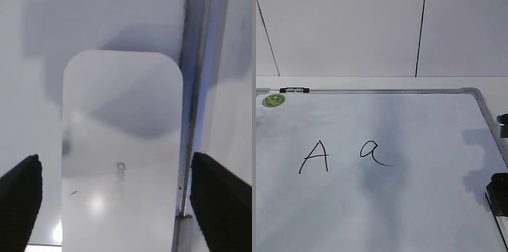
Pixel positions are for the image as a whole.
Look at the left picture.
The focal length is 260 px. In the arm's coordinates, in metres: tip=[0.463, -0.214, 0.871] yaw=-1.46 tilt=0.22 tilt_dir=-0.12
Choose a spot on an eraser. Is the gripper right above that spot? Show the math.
Eraser: pixel (122, 157)
Where the gripper would land: (113, 158)
Gap right in the picture ≈ 0.005 m
Gap up in the picture ≈ 0.000 m
Picture right, in the arm's axes = (cos(yaw), sin(yaw)) = (cos(-1.46), sin(-1.46)) = (0.111, -0.994)
Picture up, in the arm's axes = (-sin(yaw), cos(yaw)) = (0.994, 0.111)
Move = gap right · picture right + gap up · picture up = 0.005 · (0.111, -0.994) + 0.000 · (0.994, 0.111) = (0.001, -0.005) m
Target = tip + move = (0.463, -0.214) + (0.001, -0.005) = (0.464, -0.219) m
Distance to move = √(0.001² + (-0.005)²) = 0.005 m
Lined up (within 0.02 m)? 0.005 < 0.02, so yes
